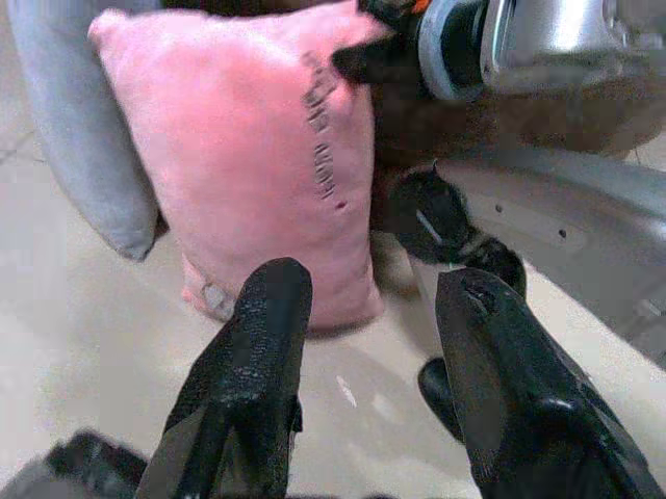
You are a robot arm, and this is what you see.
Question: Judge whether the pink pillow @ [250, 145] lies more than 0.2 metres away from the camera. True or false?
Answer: True.

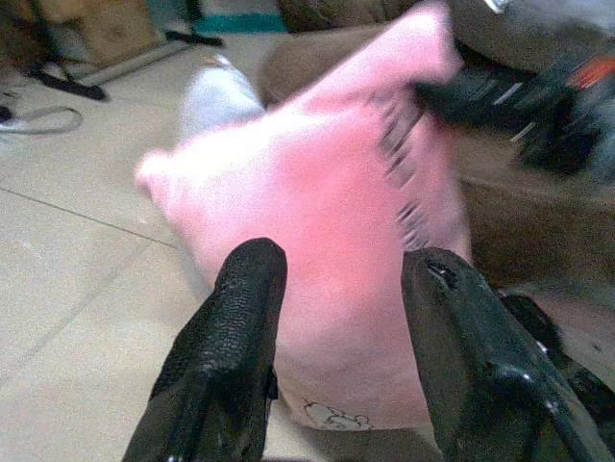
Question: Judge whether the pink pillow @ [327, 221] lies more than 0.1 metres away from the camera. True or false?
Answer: True.

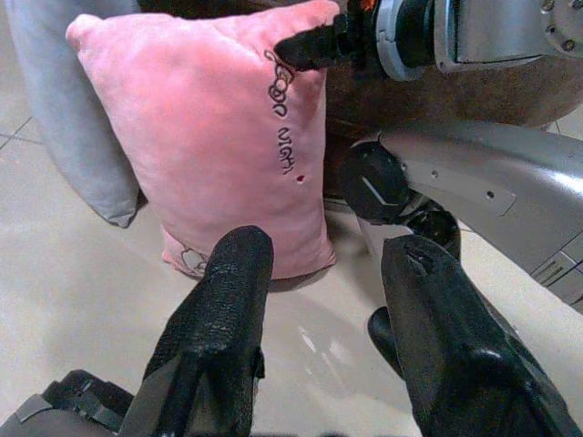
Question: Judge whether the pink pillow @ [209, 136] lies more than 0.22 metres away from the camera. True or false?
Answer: True.

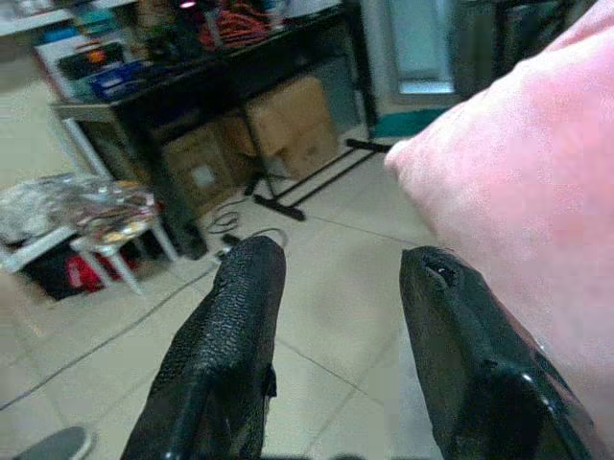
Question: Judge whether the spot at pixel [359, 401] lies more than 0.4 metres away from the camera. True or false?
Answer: True.

